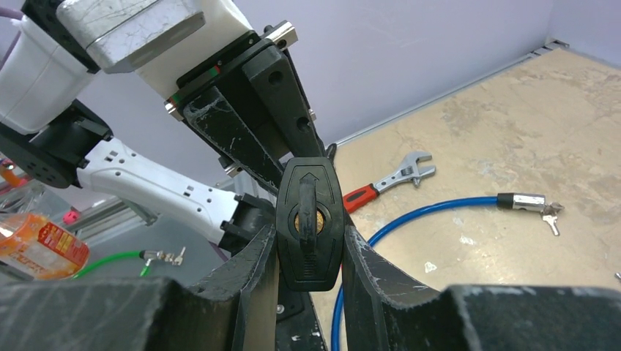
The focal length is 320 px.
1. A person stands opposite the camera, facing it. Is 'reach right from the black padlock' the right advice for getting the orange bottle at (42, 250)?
Yes
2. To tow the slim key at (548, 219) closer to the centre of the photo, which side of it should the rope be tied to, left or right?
Left
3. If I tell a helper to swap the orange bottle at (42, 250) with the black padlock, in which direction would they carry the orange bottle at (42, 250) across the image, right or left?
Right
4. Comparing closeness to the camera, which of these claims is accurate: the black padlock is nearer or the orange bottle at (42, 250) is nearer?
The black padlock is nearer
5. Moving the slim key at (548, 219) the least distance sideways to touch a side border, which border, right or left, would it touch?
Right
